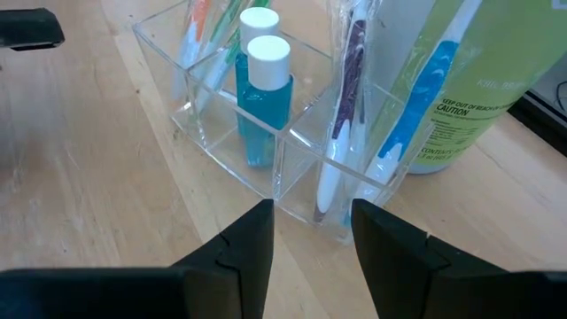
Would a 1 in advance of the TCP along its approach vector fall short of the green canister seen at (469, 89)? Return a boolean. True
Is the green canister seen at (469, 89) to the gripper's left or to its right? Right.
